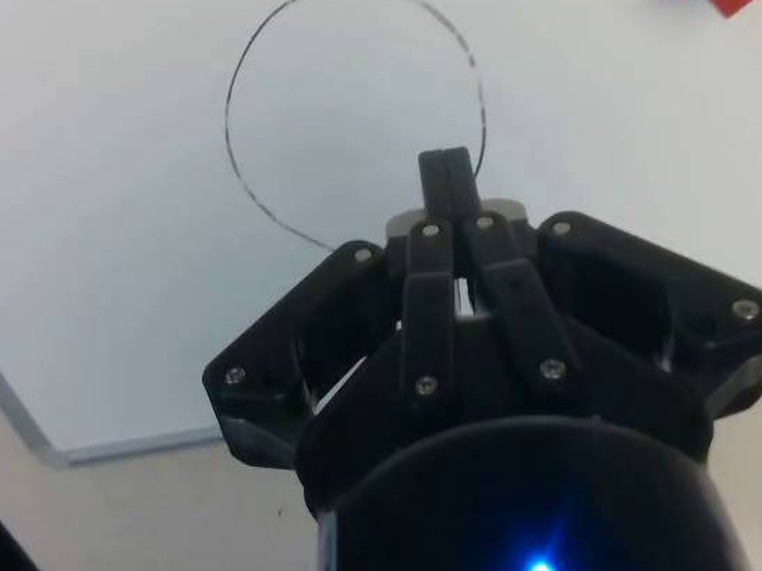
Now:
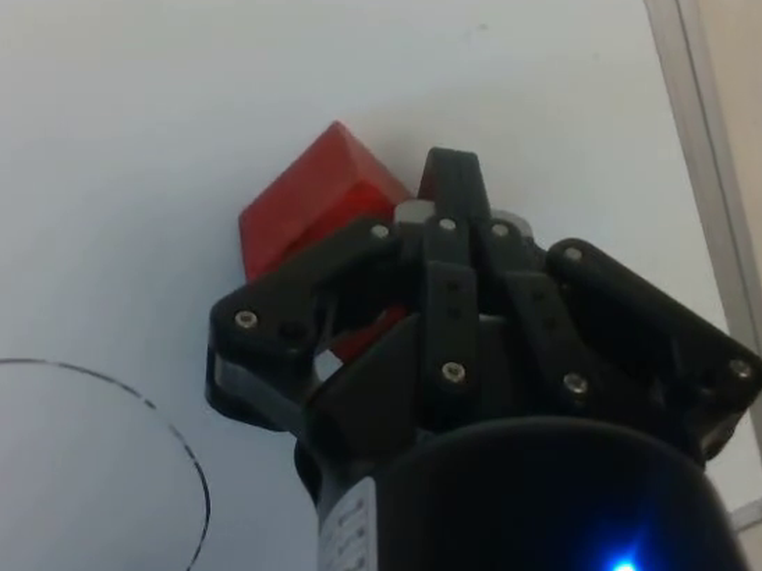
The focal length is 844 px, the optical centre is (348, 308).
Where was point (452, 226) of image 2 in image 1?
moved
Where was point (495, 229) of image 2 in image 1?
moved
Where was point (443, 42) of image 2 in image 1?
out of view
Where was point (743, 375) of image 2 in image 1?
moved
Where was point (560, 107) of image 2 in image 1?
out of view
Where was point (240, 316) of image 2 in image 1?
moved
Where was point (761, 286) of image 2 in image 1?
out of view
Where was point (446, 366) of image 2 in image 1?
moved
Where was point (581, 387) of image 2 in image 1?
moved
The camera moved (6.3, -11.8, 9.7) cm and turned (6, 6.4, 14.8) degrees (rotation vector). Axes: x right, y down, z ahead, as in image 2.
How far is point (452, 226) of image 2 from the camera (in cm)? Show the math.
Match in image 1: it moved, so can't triangulate
Depth by eye ~ 18.5 cm
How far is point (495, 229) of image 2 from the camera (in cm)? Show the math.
Match in image 1: it moved, so can't triangulate
Depth by eye ~ 18.4 cm
